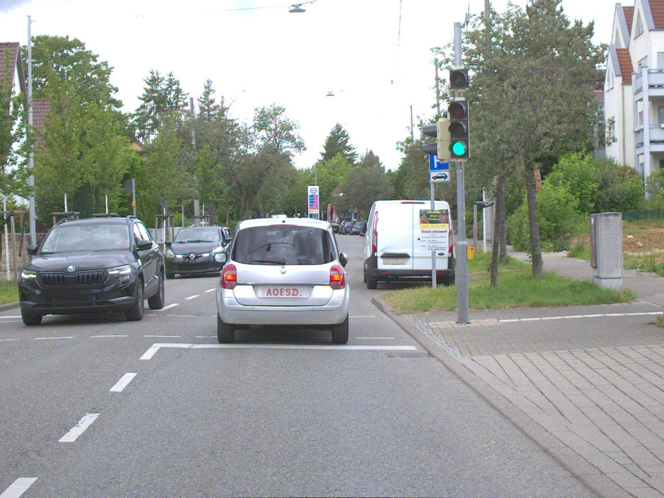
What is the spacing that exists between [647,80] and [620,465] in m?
65.7

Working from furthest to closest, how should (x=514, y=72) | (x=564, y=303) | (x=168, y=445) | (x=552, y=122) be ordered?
(x=514, y=72), (x=552, y=122), (x=564, y=303), (x=168, y=445)

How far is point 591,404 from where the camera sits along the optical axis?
12.0 m

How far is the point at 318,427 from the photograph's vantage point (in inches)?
429

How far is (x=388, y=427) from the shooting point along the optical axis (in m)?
11.0

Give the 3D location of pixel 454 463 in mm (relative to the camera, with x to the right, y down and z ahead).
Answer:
(804, 1396, 9320)

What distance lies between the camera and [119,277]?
21.3 metres

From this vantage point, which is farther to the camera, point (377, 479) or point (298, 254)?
point (298, 254)

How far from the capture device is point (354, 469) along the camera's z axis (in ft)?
30.0

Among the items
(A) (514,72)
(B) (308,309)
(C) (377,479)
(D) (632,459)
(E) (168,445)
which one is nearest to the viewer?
(C) (377,479)

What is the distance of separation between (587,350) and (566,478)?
296 inches

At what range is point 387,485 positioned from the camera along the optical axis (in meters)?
8.59

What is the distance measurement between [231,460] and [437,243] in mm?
19949

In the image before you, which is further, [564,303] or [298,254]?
[564,303]

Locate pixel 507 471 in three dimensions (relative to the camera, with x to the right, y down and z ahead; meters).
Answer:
(1.12, 1.41, 9.11)

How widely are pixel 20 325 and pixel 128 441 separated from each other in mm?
12910

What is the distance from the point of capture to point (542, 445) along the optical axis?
32.9 ft

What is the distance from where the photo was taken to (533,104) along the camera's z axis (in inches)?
1022

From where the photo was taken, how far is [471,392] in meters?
13.4

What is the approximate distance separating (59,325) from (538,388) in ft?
35.8

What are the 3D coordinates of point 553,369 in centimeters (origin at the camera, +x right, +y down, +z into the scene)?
(228, 123, 1462)

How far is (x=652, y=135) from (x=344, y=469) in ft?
215

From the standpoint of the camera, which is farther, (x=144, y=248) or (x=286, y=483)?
(x=144, y=248)
